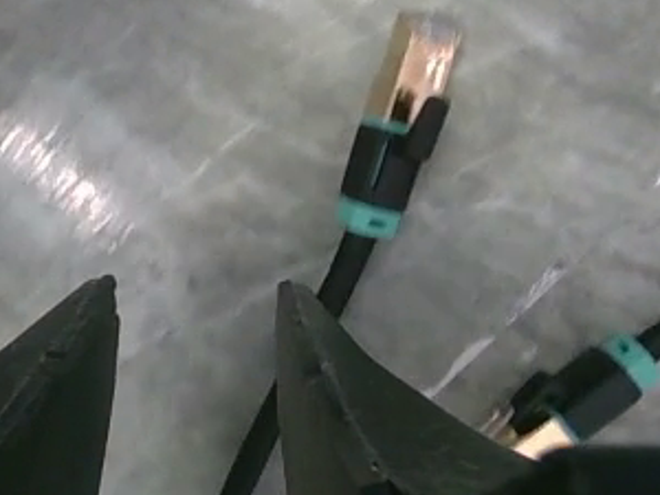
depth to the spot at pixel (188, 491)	192 millimetres.
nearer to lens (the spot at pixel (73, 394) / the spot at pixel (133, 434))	The spot at pixel (73, 394).
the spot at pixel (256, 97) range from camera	177 millimetres.
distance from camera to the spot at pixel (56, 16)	174 millimetres.
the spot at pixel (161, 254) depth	183 millimetres.
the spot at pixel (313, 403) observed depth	100 millimetres.
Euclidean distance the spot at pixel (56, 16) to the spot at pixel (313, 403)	113 millimetres.
